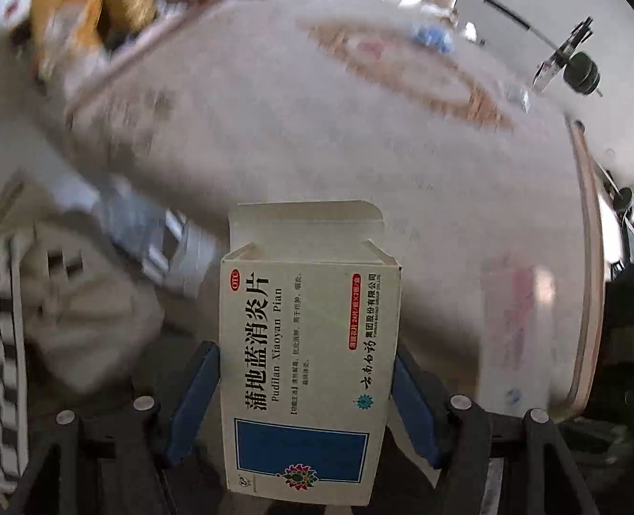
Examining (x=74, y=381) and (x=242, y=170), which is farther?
(x=74, y=381)

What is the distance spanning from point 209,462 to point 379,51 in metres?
1.124

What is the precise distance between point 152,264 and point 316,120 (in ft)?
2.596

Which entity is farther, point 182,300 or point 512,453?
point 182,300

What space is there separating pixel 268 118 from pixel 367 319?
0.265 metres

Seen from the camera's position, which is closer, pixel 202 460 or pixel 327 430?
pixel 327 430

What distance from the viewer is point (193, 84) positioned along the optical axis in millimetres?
298

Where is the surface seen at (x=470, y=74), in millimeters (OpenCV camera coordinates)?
(285, -336, 405)

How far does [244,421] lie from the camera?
104mm

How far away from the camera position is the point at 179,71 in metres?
0.305

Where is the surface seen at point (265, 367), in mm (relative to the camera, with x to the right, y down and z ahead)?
(-19, 42, 104)

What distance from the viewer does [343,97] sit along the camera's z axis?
0.319 metres

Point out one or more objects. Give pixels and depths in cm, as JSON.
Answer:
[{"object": "white medicine box", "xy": [308, 363], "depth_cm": 10.3}, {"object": "white crumpled bag", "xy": [85, 306], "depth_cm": 40.2}, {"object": "pale round table", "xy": [299, 135], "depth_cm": 28.9}]

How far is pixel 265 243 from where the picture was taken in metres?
0.125

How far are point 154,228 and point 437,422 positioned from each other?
37.88 inches

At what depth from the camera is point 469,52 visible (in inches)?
17.59

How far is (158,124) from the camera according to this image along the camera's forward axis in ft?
0.895

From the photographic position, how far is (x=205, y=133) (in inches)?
10.82
